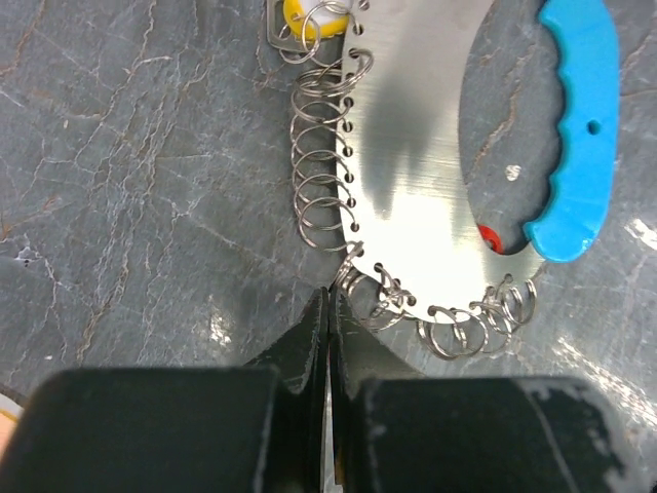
Point (554, 81) is how far from the camera? [inches] Tell me briefly. Point (554, 81) sits 6.8 in from the camera.
Is point (152, 86) nearer than 3 in to the camera or not? no
Compute the depth of point (527, 214) in camera coordinates. [inches] Tell me briefly. Point (527, 214) has a depth from the camera of 6.8 in.
Depth to point (602, 377), please. [inches] Tell me briefly. Point (602, 377) appears at a camera distance of 7.2 in.
